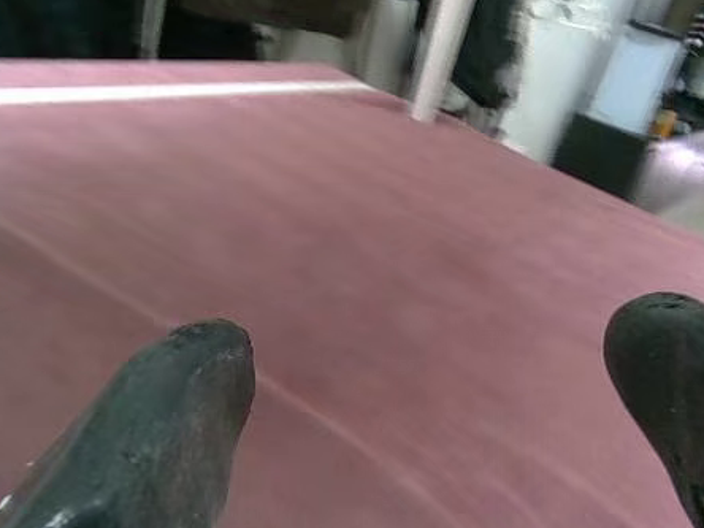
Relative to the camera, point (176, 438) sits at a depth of 68 millimetres.
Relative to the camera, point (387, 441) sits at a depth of 276 millimetres.
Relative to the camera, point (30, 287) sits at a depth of 320 millimetres.
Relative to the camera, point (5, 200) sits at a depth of 390 millimetres.
